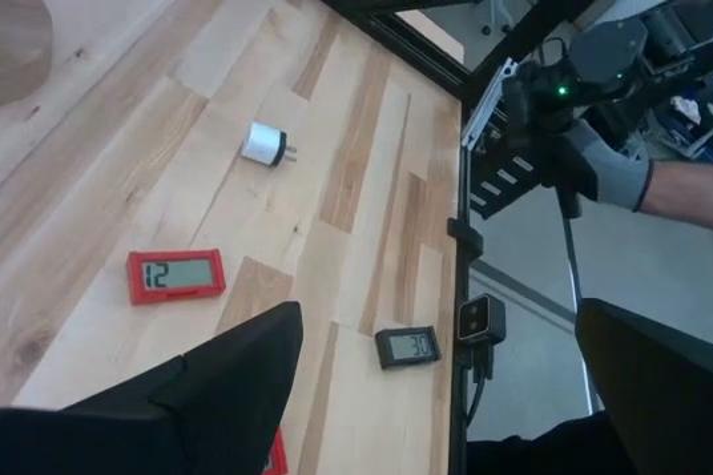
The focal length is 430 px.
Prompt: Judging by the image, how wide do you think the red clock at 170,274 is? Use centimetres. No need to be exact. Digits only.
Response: 4

